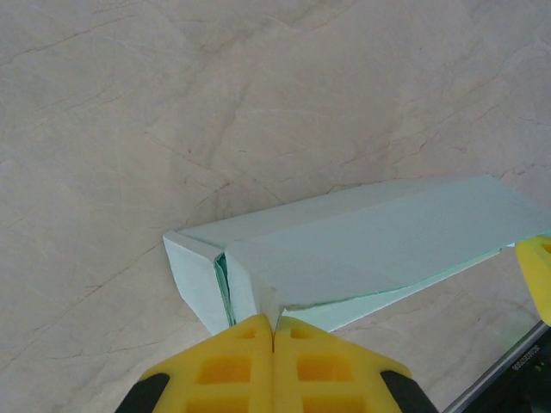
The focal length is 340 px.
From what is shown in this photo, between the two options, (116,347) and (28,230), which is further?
(116,347)

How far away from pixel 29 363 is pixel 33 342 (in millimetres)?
11

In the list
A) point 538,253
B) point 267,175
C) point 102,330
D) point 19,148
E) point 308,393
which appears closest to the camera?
point 308,393

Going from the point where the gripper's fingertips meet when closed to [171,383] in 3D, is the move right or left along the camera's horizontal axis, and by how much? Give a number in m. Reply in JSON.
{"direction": "left", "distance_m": 0.018}

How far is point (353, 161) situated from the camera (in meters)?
0.258

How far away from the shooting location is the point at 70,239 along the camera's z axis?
0.603 ft

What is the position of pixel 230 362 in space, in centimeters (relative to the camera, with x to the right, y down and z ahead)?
(-0.8, 3.3, 7.1)

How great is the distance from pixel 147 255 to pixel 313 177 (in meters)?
0.124

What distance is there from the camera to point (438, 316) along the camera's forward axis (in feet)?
1.009

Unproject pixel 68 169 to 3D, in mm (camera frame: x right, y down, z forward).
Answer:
(-109, -21, 181)

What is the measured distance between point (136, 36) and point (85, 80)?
0.038m

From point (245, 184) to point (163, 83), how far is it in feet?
0.258

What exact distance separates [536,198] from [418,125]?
0.190 meters

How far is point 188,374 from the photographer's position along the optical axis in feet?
0.205

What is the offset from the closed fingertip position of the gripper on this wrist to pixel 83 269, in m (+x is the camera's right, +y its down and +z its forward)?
(-0.105, 0.000, 0.095)

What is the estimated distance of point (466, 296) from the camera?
0.322 m

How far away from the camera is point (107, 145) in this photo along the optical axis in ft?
0.618

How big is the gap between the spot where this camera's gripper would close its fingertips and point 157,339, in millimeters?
141

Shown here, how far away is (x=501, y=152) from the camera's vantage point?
1.083ft

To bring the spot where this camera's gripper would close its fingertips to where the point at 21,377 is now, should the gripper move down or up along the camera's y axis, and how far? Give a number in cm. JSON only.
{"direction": "down", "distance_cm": 5.5}

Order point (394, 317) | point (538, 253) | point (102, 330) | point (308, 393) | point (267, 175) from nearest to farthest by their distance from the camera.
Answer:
point (308, 393)
point (538, 253)
point (102, 330)
point (267, 175)
point (394, 317)

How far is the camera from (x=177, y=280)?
0.195 meters

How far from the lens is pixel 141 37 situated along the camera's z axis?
7.55 inches

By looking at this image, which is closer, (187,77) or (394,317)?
(187,77)

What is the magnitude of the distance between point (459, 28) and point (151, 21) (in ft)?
0.859

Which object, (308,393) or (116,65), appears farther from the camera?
(116,65)

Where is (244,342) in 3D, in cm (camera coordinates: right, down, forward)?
(-0.6, 3.0, 7.4)
